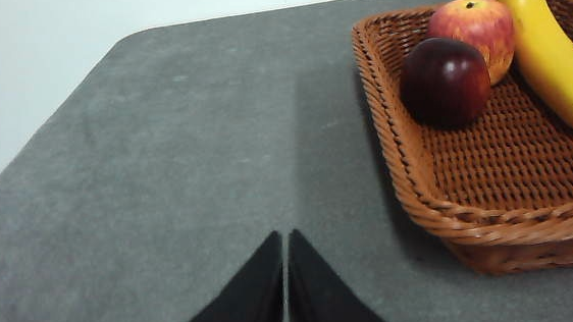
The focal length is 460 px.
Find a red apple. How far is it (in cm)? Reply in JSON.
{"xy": [472, 30], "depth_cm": 35.6}
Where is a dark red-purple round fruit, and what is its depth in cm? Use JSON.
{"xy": [447, 82], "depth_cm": 32.2}
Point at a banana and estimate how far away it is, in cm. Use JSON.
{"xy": [544, 30], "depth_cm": 36.2}
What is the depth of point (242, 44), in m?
0.617
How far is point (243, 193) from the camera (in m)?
0.346
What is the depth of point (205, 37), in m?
0.669
